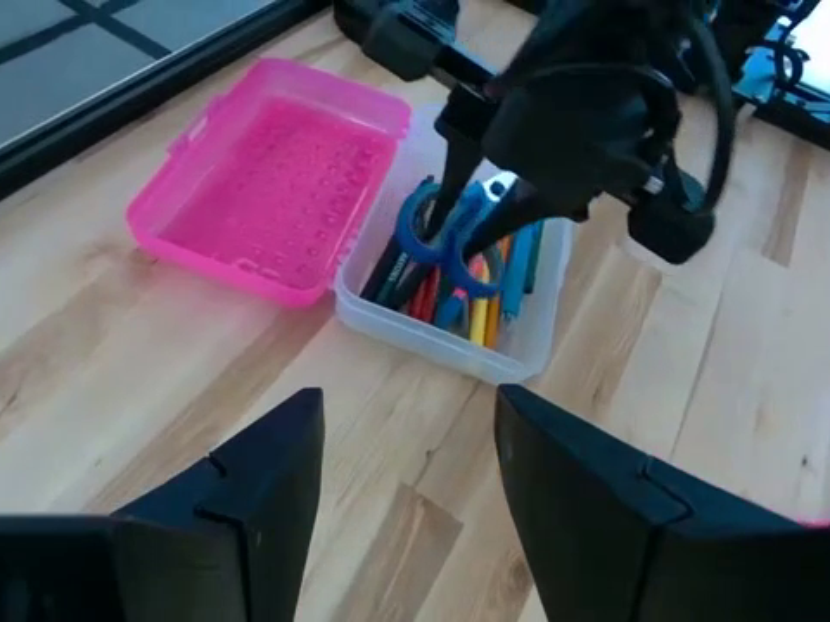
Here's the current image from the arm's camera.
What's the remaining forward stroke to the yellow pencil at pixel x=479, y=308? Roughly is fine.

Approximately 9 in.

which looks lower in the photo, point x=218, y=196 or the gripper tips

The gripper tips.

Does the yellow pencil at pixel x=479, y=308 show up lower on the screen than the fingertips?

No.

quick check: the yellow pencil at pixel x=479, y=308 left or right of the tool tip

Right.

